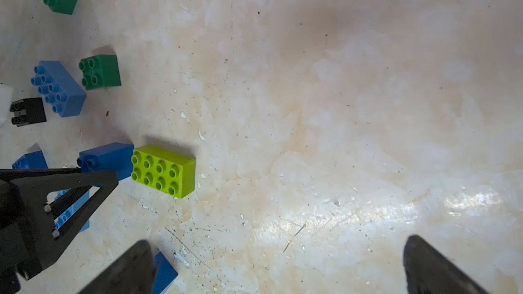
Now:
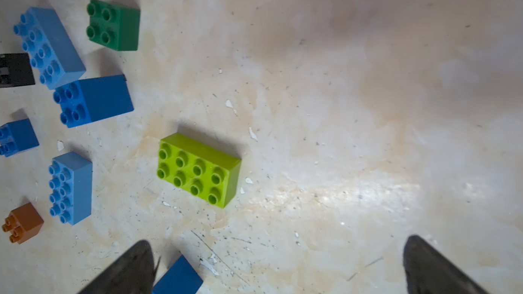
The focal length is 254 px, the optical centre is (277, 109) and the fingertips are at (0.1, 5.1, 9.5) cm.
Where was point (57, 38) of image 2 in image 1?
[62, 78]
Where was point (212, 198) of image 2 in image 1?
[171, 190]
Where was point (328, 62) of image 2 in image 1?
[244, 73]
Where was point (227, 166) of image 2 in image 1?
[182, 162]
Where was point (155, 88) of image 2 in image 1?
[131, 111]
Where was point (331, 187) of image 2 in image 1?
[260, 170]
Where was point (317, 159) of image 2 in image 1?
[247, 149]
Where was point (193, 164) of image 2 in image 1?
[156, 164]
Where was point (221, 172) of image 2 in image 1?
[177, 167]
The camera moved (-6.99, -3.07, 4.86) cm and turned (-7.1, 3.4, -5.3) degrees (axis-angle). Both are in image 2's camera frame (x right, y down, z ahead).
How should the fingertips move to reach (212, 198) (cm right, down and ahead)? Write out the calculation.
Match in image 1: (171, 190)
Lens distortion: small
Corrected for the turn = (171, 190) rotated by (7.1, -3.4, 5.3) degrees = (151, 148)
Shift in x = 151 - 212 = -61 px
Pixels from centre = 151 - 277 = -126 px
Depth = (focal length * move right - pixels from centre * move ahead) / shift = (254 * (-6.99) - (-126) * 4.86) / (-61) = (-1775.46 - (-612.36)) / (-61) = -1163.1 / (-61) = 19.1 cm
Right of the camera: about -4.9 cm
Down from the camera: about 6.3 cm
Offset = (right, down, depth) - fingertips = (-4.9, 6.3, 19.1) - (0.1, 5.1, 9.5) = (-5.0, 1.2, 9.6) cm
Between the fingers? no
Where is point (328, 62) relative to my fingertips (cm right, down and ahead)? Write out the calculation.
Match in image 1: (244, 73)
Lens distortion: small
Corrected for the turn = (244, 73) rotated by (7.1, -3.4, 5.3) degrees = (233, 36)
Shift in x = 233 - 328 = -95 px
Pixels from centre = 233 - 277 = -44 px
Depth = (focal length * move right - pixels from centre * move ahead) / shift = (254 * (-6.99) - (-44) * 4.86) / (-95) = (-1775.46 - (-213.84)) / (-95) = -1561.62 / (-95) = 16.4 cm
Right of the camera: about 3.3 cm
Down from the camera: about -2.8 cm
Offset = (right, down, depth) - fingertips = (3.3, -2.8, 16.4) - (0.1, 5.1, 9.5) = (3.2, -7.9, 6.9) cm
Between the fingers? no
